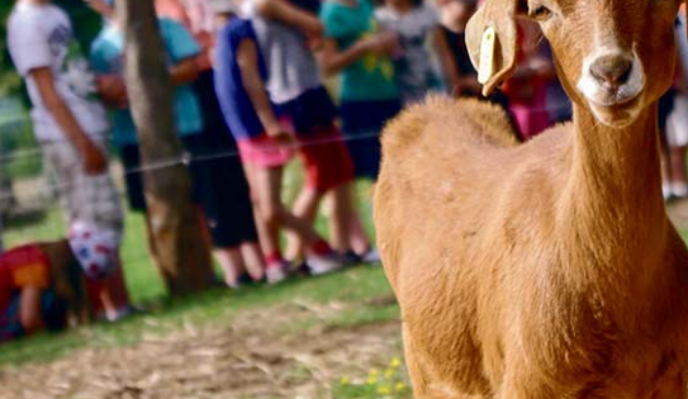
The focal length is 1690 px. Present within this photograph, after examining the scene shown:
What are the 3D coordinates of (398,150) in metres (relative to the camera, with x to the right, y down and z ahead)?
(0.19, -0.17, 5.74)

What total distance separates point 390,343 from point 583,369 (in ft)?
12.3

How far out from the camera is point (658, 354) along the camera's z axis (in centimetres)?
417

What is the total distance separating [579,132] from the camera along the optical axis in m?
4.18

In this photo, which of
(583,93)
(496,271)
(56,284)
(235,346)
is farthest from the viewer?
(56,284)

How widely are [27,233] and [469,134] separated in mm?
5355

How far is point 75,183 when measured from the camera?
10159 millimetres

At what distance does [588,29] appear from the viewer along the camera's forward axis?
3979 mm

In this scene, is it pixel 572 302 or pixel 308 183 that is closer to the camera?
pixel 572 302

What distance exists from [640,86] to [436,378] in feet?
4.79

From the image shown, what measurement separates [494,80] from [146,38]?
6233 millimetres

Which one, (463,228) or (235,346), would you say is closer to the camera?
(463,228)

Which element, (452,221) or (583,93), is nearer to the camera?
(583,93)

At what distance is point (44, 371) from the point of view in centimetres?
832

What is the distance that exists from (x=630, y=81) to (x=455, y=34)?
739 cm

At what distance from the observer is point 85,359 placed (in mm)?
8570

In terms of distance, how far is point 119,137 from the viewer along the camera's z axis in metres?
10.5

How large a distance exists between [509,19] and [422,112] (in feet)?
5.32

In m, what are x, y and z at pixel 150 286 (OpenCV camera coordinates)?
(-1.38, 0.62, 12.00)

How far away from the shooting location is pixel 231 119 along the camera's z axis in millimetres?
10484

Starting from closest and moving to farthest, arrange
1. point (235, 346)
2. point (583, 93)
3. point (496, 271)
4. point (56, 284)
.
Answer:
1. point (583, 93)
2. point (496, 271)
3. point (235, 346)
4. point (56, 284)

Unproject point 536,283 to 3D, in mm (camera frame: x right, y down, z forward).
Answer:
(492, 214, 4323)

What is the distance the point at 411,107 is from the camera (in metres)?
5.99
